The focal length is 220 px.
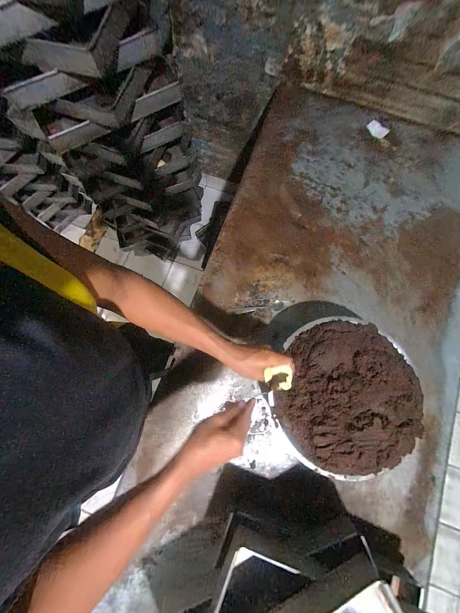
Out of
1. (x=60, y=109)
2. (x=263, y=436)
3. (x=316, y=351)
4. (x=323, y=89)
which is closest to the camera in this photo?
(x=316, y=351)

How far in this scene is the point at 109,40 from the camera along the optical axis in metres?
0.520

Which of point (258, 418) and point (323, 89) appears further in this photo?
point (323, 89)

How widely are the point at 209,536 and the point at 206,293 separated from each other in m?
0.628

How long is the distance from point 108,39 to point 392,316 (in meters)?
1.064

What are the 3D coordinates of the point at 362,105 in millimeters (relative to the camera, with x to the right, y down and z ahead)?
(464, -705, 777)

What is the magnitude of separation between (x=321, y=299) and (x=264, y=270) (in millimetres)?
193

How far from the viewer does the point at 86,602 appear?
0.265 m

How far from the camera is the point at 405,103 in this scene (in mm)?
750

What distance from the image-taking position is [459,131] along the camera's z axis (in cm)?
77.7

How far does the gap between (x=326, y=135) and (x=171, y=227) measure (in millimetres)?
831

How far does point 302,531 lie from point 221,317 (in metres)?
0.537

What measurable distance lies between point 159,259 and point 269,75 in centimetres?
105.6

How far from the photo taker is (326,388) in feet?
1.599

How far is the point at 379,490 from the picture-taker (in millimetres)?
590

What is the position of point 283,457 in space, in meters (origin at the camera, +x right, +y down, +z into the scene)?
(0.144, 0.406, 0.595)

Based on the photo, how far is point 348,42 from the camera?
646 mm

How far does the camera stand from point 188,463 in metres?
0.335

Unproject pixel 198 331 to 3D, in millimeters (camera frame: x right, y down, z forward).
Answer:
(-60, 48, 424)

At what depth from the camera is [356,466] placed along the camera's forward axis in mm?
465

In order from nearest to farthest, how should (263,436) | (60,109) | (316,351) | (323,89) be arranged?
1. (316,351)
2. (263,436)
3. (60,109)
4. (323,89)

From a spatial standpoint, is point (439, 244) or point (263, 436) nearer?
point (263, 436)

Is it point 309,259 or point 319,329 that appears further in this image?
point 309,259
